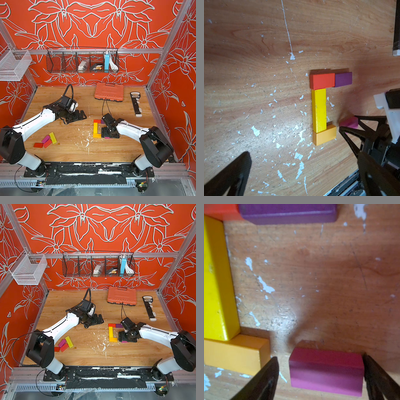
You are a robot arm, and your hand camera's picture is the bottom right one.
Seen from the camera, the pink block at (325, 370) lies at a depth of 3.4 in.
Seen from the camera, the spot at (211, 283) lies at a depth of 3.8 in.
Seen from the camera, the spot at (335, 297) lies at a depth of 3.3 in.
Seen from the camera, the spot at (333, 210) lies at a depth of 2.3 in.
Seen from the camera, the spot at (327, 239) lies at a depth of 2.9 in.
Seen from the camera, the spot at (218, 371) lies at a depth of 5.9 in.
